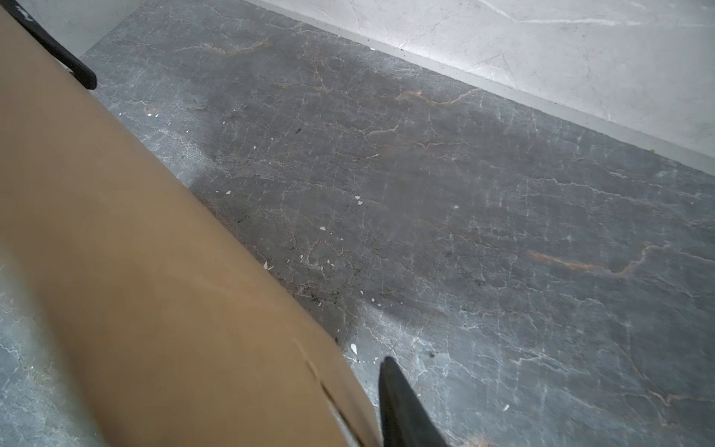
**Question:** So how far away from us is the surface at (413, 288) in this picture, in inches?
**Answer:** 10.0 inches

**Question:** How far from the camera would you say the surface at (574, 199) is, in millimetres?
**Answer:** 262 millimetres

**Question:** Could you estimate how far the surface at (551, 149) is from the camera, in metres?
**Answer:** 0.284 metres

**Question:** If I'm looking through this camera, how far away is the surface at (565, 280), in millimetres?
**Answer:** 237 millimetres

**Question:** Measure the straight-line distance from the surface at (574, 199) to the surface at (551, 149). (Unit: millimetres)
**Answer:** 61 millimetres

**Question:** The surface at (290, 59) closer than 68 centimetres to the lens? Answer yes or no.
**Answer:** Yes

